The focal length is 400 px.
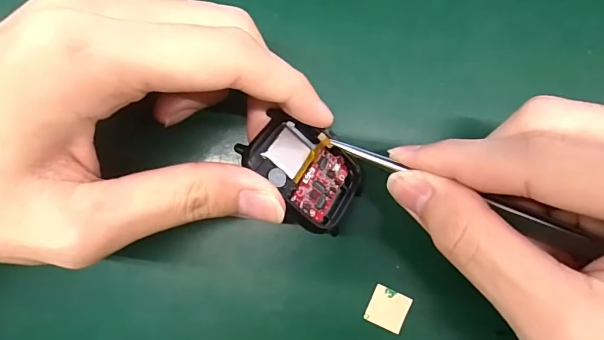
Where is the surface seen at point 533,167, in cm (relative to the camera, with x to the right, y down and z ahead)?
(6.5, -0.1, 11.2)

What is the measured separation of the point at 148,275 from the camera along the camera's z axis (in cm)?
16.7

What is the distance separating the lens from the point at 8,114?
10.4 cm

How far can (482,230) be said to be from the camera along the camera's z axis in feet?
0.399

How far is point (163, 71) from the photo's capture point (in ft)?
0.371

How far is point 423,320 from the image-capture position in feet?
0.535

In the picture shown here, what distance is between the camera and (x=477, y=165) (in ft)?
0.405

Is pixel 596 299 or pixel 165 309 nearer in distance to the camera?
pixel 596 299

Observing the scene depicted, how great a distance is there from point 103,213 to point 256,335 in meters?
0.081

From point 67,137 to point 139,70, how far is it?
0.095 ft

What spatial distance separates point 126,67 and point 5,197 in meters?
0.051

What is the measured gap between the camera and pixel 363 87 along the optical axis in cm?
17.2

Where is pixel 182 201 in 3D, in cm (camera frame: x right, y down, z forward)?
(-3.8, 1.0, 12.9)

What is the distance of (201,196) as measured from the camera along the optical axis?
0.131 m

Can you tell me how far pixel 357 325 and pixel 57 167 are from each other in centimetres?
12.3

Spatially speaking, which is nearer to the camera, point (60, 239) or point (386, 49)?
point (60, 239)

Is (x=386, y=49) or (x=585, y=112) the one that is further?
(x=386, y=49)

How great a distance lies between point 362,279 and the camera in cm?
16.6

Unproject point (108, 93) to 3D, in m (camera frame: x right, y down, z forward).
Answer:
(-0.052, -0.021, 0.108)

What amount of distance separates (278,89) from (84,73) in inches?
2.28
